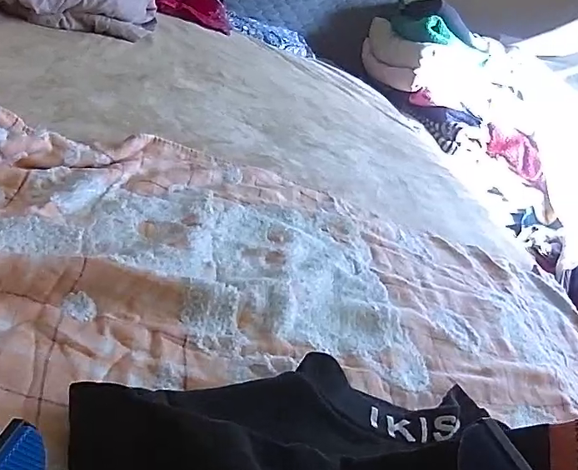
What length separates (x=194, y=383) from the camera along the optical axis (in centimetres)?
28.1

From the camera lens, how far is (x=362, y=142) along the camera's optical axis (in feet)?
3.339

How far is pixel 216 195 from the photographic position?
0.494 metres

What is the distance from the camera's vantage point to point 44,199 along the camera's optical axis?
35.3 centimetres

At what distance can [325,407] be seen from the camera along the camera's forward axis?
0.934 ft

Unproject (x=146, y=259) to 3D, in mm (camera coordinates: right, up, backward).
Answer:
(-98, -16, -345)

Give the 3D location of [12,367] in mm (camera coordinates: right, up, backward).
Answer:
(-138, -65, -225)

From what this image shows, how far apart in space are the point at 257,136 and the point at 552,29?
1.682 meters

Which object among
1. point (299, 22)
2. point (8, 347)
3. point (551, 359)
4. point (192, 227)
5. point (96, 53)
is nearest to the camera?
point (8, 347)

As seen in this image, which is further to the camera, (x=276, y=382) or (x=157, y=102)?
(x=157, y=102)

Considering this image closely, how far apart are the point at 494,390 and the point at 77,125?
50.5cm

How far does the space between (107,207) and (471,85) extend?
1626 mm

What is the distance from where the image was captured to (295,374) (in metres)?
0.291

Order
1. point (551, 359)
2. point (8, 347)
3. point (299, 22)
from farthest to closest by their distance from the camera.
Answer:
point (299, 22) > point (551, 359) > point (8, 347)

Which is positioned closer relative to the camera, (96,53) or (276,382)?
(276,382)

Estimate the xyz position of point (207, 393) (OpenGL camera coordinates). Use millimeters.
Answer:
(-43, -84, -261)

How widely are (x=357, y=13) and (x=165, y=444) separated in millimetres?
2043

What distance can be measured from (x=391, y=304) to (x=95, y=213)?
0.279 metres

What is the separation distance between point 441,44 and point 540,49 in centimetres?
51.2

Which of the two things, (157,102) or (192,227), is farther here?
(157,102)

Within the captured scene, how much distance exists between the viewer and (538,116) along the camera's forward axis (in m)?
1.755

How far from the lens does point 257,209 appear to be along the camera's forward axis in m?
0.513

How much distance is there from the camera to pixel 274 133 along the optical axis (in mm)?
800
